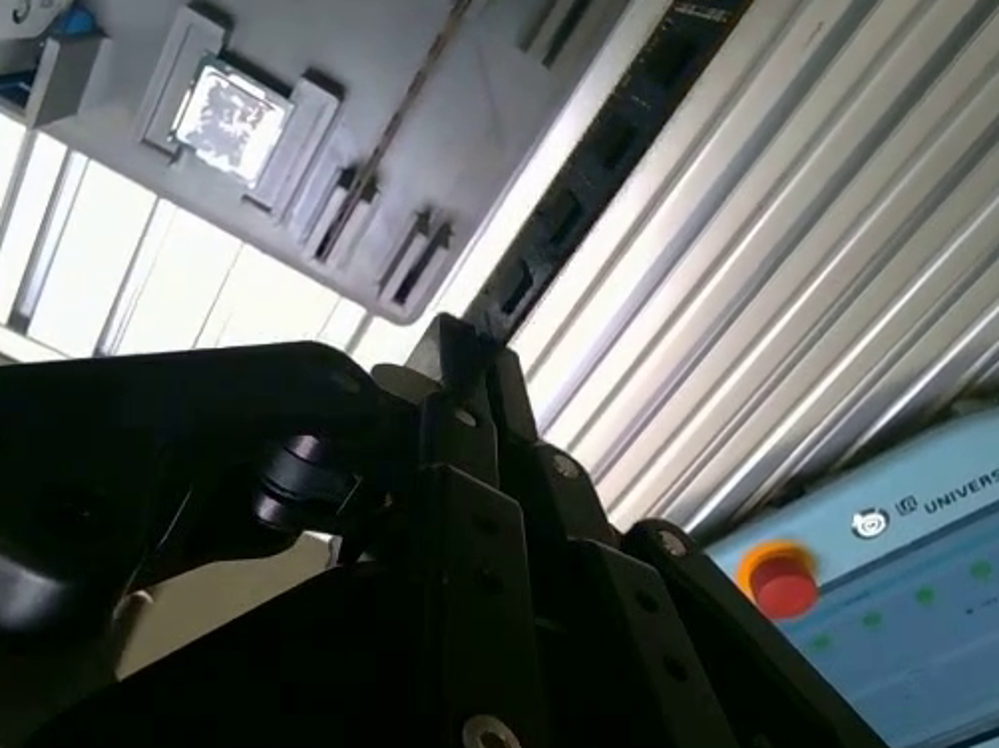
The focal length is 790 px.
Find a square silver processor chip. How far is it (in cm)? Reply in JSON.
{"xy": [233, 118], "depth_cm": 29.5}
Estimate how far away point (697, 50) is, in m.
0.131
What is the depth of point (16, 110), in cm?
27.1
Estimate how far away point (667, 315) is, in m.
0.353
